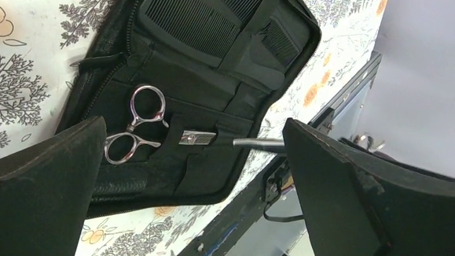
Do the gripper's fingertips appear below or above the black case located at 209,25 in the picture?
The gripper's fingertips appear below the black case located at 209,25 in the picture.
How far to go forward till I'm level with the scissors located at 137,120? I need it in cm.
The remaining forward travel before the fingers are even with the scissors located at 137,120 is 2.9 cm.
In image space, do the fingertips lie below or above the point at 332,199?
The fingertips appear above the point at 332,199 in the camera image.
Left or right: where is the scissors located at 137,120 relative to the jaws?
Relative to the gripper, the scissors located at 137,120 is on the left.
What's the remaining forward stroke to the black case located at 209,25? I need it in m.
In the gripper's forward direction, the gap from the tips to the black case located at 209,25 measures 0.078 m.
